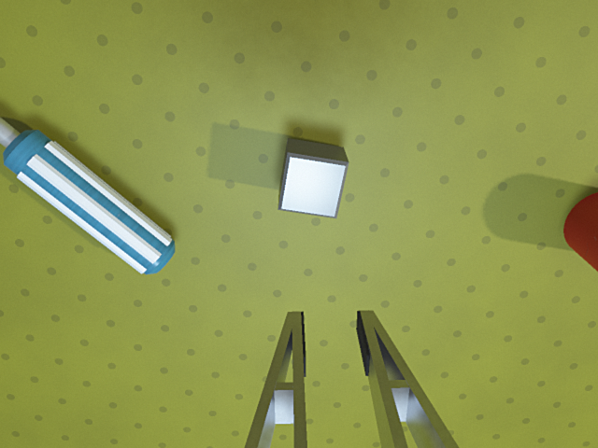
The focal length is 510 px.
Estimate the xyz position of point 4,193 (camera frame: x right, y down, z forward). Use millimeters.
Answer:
(-133, -14, 230)

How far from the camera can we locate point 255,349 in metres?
0.269

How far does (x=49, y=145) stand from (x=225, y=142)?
7.2 cm

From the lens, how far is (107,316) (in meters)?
0.258

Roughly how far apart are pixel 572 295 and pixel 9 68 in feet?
0.920

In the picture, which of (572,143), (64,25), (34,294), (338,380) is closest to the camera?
(64,25)

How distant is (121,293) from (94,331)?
2.9 centimetres

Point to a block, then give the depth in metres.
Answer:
(312, 178), 0.204 metres

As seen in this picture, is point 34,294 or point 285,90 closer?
point 285,90

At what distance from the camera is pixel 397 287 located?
10.02 inches

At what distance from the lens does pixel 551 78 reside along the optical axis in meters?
0.214

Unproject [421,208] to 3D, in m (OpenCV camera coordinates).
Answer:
(0.057, -0.007, 0.237)

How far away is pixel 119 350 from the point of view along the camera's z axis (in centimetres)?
26.7

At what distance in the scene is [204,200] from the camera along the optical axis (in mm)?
233

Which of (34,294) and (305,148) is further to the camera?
(34,294)

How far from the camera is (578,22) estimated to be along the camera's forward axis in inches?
8.07

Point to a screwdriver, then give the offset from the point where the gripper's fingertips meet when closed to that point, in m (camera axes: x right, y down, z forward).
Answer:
[86, 199], offset (-0.096, -0.035, 0.081)

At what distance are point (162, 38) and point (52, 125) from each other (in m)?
0.061

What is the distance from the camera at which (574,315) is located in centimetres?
26.3
